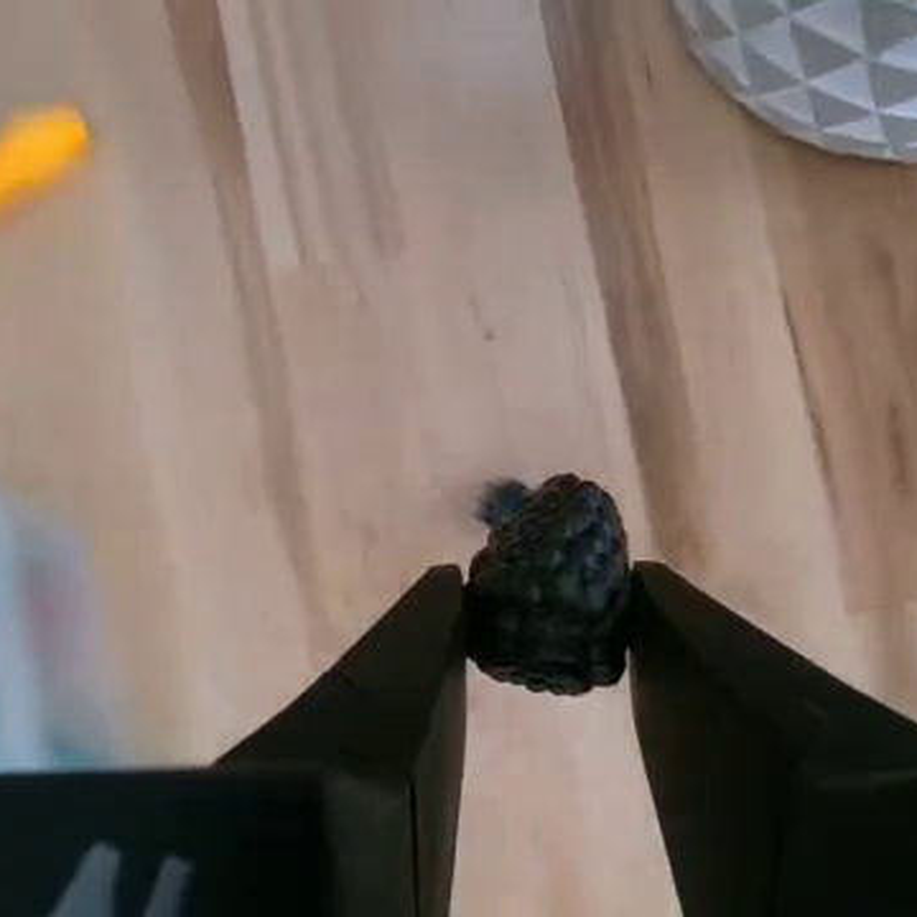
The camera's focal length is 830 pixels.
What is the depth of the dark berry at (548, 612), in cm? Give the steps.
Physical size ≈ 2.6 cm
Opposite edges: (548, 480), (548, 691)
Size in pixels = 691 − 480 = 211 px
Depth = focal length × physical size ÷ size in pixels = 830 × 2.6 ÷ 211 = 10.2 cm
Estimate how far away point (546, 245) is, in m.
0.219
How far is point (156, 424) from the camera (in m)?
0.236
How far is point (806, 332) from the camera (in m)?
0.208
